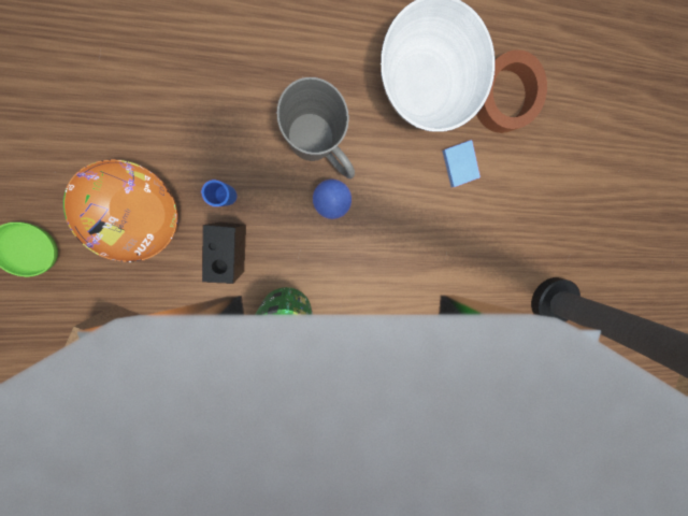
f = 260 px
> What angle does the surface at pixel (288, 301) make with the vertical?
1°
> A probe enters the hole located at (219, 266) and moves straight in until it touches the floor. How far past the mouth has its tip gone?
2.0 centimetres
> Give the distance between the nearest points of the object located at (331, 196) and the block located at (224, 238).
10.5 centimetres
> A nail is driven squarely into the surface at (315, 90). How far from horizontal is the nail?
5°
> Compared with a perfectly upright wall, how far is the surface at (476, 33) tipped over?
21°
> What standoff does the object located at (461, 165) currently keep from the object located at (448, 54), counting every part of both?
4.2 centimetres
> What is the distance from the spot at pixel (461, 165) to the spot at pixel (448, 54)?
15.6 centimetres
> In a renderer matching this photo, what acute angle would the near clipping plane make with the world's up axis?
76°
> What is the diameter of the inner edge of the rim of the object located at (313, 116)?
7.8 centimetres
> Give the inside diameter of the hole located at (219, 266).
1.9 centimetres
